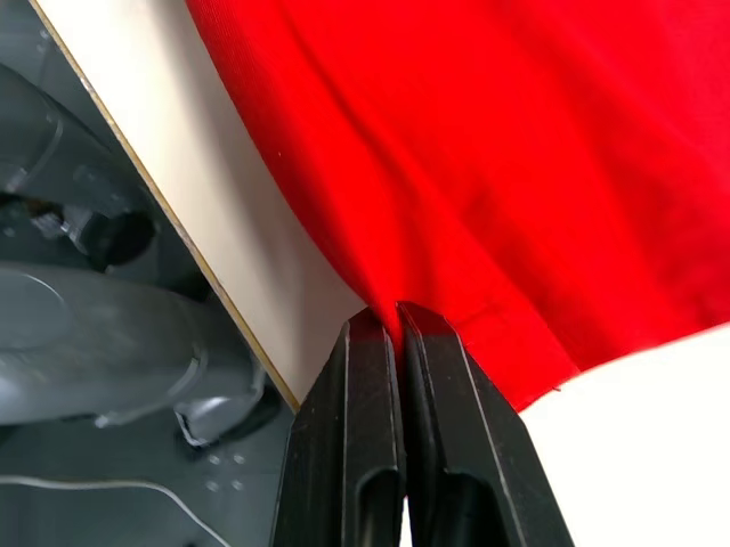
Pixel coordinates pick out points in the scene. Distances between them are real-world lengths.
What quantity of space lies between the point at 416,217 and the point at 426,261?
12 millimetres

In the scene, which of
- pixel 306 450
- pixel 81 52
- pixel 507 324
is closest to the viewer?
pixel 306 450

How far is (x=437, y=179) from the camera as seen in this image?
11.7cm

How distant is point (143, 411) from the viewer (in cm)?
36.0

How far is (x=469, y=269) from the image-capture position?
4.35 inches

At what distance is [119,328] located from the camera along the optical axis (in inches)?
12.06

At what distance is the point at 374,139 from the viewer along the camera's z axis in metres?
0.119

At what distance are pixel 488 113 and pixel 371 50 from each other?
0.038 m

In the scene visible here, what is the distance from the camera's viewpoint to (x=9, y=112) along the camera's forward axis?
1.263ft

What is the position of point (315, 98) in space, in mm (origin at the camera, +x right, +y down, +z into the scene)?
(-14, -46, 121)

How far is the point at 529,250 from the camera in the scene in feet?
0.371

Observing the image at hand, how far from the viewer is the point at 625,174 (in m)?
0.123

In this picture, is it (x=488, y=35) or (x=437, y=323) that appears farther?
(x=488, y=35)

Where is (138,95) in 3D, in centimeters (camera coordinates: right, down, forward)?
(-7.5, -5.7, 14.5)

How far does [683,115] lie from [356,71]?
0.321ft

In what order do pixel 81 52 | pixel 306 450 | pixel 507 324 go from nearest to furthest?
pixel 306 450 → pixel 507 324 → pixel 81 52

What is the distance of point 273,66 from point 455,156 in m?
0.056

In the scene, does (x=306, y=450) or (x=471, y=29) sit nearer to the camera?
(x=306, y=450)

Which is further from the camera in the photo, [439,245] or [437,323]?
[439,245]

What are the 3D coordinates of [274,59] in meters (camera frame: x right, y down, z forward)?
(-0.025, -0.058, 0.123)

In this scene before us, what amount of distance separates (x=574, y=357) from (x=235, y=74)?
0.395 feet

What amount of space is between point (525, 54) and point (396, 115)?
0.048m

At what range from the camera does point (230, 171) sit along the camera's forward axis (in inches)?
5.25
